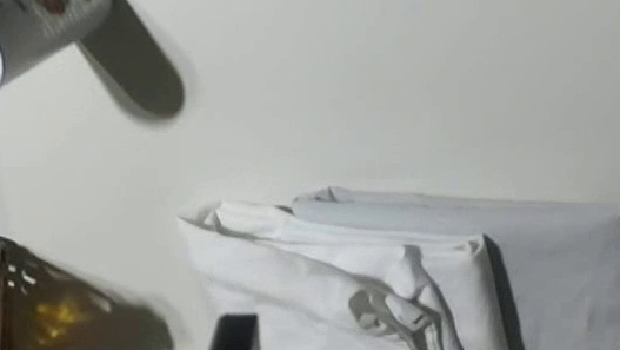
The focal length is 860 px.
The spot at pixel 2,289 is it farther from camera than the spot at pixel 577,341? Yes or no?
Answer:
Yes.
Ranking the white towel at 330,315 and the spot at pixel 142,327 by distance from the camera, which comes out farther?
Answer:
The spot at pixel 142,327 is more distant.
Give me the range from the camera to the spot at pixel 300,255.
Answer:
0.400 meters from the camera.
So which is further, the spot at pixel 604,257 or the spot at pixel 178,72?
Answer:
The spot at pixel 178,72 is more distant.
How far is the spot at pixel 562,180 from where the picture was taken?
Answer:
It's 0.396 meters away.
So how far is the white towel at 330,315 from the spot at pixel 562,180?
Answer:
Looks like 0.124 meters.
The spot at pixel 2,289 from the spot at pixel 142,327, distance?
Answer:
About 0.089 meters, straight-line.
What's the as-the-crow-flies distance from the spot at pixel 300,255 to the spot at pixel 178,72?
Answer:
About 0.114 meters, straight-line.
